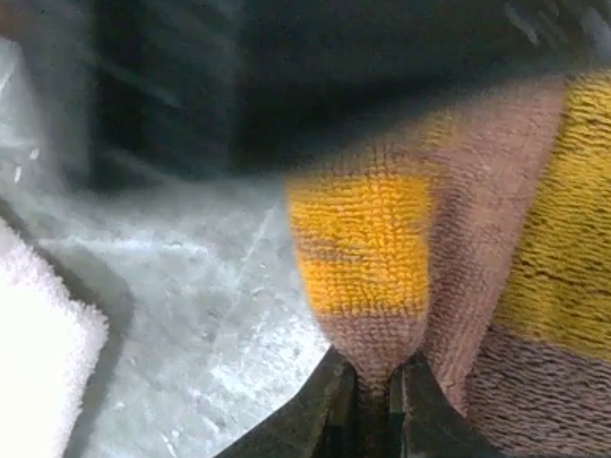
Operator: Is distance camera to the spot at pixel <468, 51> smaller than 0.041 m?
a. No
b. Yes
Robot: a
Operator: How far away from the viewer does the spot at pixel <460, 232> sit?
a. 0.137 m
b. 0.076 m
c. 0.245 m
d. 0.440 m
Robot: a
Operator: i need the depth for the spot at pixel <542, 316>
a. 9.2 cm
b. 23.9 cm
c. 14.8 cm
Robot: c
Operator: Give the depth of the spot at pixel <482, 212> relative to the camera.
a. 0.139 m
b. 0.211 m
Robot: a
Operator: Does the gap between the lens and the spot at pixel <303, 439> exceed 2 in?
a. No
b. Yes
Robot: b
